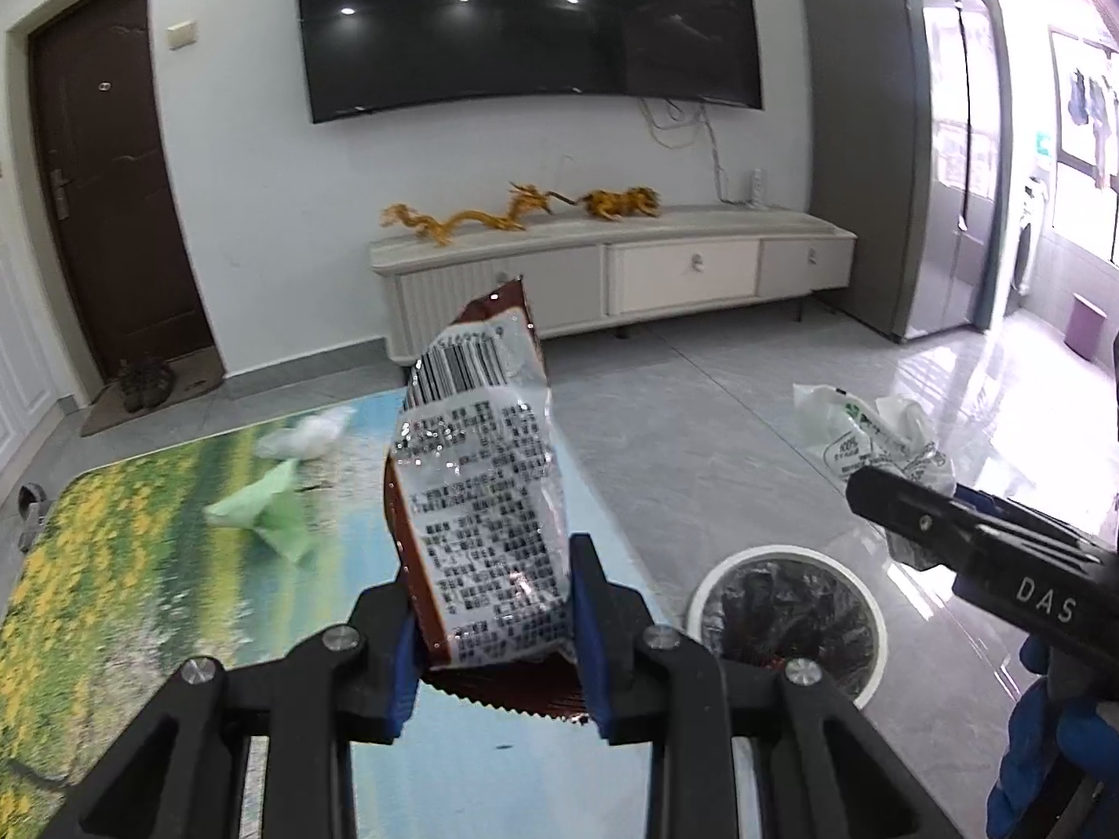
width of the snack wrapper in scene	39 mm
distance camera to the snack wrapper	100 mm
